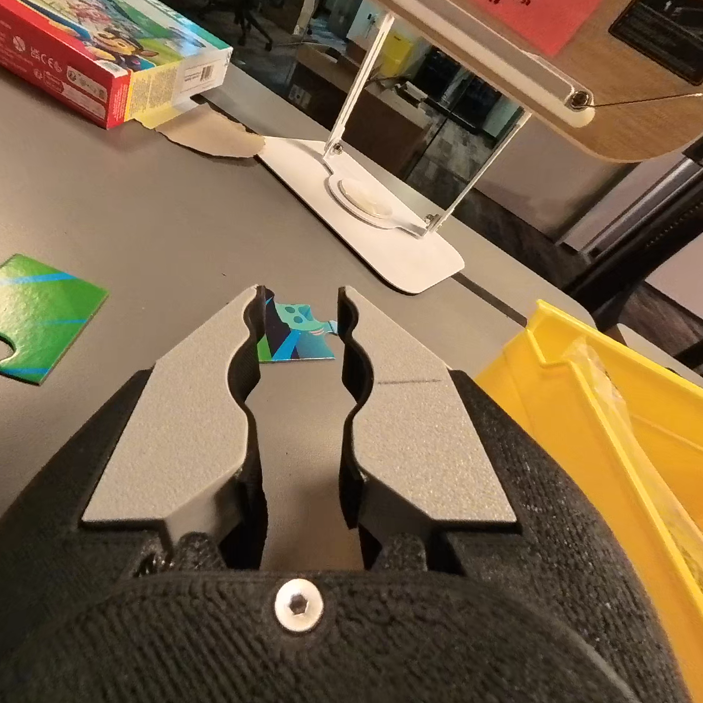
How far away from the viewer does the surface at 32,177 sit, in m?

0.199 meters or so.

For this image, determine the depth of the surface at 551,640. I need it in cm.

Roughly 5.3 centimeters.

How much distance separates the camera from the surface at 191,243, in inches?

That's 9.3 inches.

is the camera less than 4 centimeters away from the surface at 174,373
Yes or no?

no

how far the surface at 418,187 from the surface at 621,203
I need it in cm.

My estimate is 186.8 centimeters.

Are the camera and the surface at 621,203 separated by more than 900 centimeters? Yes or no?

no

